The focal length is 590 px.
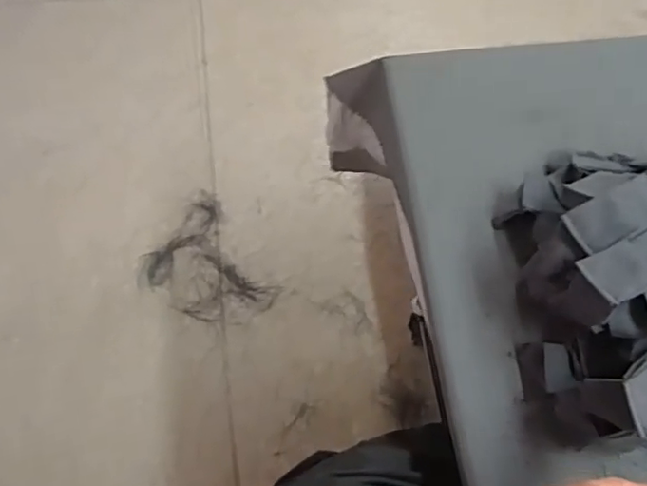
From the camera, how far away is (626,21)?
1.90m

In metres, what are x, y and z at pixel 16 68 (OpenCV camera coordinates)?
(-0.901, -0.516, 2.023)

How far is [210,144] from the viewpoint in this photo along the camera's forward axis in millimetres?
1797

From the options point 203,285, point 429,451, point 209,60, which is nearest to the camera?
point 429,451

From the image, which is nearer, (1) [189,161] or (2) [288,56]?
(1) [189,161]

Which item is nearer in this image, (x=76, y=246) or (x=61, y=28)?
(x=76, y=246)

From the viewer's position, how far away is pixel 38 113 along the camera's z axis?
1927mm

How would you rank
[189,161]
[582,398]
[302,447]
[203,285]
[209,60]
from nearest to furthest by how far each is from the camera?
[582,398]
[302,447]
[203,285]
[189,161]
[209,60]

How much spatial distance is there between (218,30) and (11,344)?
108.5cm

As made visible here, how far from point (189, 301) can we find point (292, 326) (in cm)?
26.8

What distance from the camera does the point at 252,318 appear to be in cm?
149.3

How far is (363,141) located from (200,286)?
80.0cm

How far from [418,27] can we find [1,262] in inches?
53.43

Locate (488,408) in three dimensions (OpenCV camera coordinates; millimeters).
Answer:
(152, 152, 518)

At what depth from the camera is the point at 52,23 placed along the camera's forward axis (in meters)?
2.09

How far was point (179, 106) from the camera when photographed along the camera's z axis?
185.6cm

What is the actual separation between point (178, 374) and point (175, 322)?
12.8cm

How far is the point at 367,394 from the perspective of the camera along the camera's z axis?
4.545 ft

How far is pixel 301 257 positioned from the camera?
5.149 ft

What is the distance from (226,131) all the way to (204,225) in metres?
0.33

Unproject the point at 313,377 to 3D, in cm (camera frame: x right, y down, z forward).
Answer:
(-2.1, 32.1, 141.2)

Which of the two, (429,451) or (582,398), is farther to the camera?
(429,451)

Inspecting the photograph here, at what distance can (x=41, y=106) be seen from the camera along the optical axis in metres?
1.94
